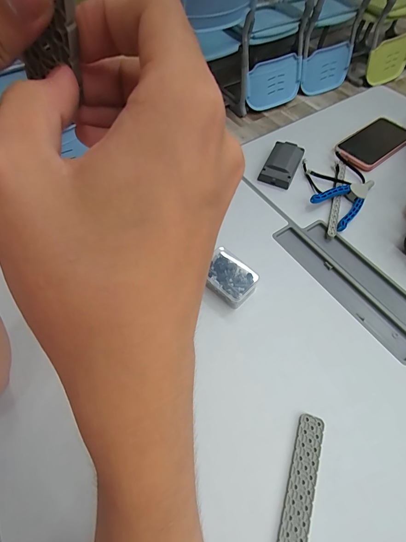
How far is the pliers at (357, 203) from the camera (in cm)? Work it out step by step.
Edge pixels: (310, 202), (374, 182)
Real span across the line of sight ≈ 11.0 cm
Span in the image = √((374 - 310)² + (202 - 182)²) = 67 px
Focal length ≈ 290 px
Depth = focal length × real span / span in the image = 290 × 11.0 / 67 = 47.6 cm
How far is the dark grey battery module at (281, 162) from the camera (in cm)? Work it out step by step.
Edge pixels: (292, 143), (271, 185)
Real span across the line of sight ≈ 8.7 cm
Span in the image = √((292 - 271)² + (185 - 143)²) = 47 px
Depth = focal length × real span / span in the image = 290 × 8.7 / 47 = 53.7 cm
